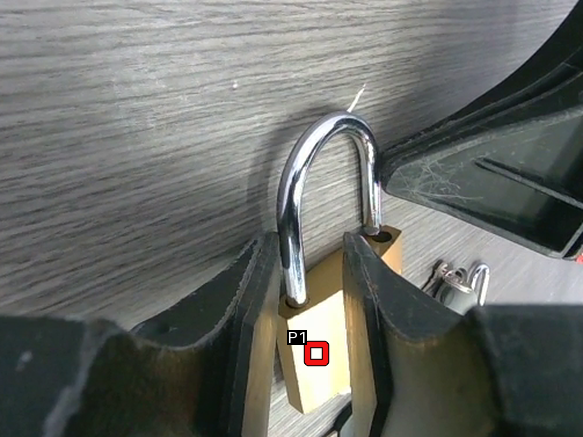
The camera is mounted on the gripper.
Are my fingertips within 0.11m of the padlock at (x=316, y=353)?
yep

